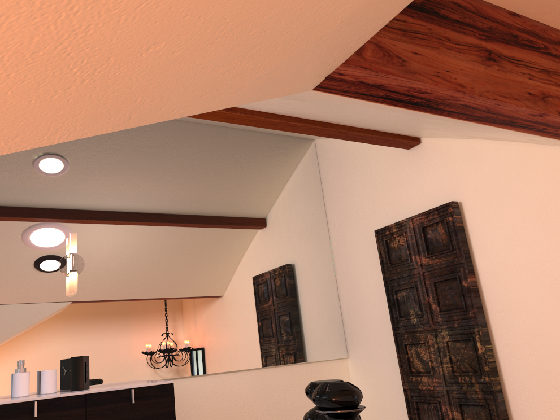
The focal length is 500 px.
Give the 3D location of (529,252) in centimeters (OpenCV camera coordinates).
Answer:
(116, 20, 233)

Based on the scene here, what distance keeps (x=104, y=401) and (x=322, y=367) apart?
1.53 m

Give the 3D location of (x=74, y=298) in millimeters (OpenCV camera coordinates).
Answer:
(-1121, 485, 2710)

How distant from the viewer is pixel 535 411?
2268mm

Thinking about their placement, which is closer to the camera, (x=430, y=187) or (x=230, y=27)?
(x=230, y=27)

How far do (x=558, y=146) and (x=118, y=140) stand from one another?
244 centimetres

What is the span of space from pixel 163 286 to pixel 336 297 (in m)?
1.26

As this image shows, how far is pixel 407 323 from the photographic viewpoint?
9.51 feet

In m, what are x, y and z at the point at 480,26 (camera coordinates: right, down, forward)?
(0.59, -0.54, 1.51)

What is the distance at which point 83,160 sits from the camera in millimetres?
3001

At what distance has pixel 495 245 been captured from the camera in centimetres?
249

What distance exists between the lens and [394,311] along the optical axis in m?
3.00

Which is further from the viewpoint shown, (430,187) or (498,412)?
(430,187)

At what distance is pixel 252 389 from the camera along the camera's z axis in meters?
3.07

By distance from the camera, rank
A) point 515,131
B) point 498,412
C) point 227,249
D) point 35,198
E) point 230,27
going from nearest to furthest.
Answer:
1. point 230,27
2. point 515,131
3. point 498,412
4. point 35,198
5. point 227,249

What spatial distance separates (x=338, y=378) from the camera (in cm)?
338

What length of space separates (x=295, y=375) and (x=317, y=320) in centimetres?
41

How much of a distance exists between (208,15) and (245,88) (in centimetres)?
35

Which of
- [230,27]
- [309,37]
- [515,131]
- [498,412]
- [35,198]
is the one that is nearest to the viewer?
[230,27]

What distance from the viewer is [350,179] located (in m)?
3.55

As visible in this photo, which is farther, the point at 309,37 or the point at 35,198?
the point at 35,198

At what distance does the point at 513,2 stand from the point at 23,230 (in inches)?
98.6

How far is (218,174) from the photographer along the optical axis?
343 cm
